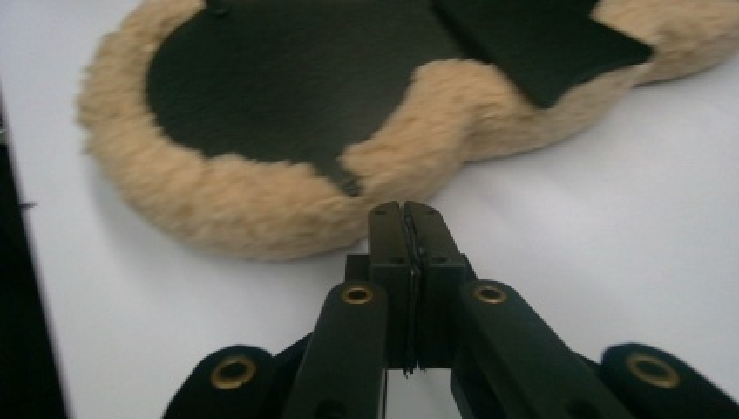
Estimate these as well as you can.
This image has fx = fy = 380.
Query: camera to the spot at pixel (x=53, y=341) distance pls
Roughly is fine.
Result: 11 cm
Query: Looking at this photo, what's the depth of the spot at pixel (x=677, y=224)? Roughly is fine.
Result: 13 cm
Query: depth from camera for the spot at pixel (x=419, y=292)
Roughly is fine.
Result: 8 cm
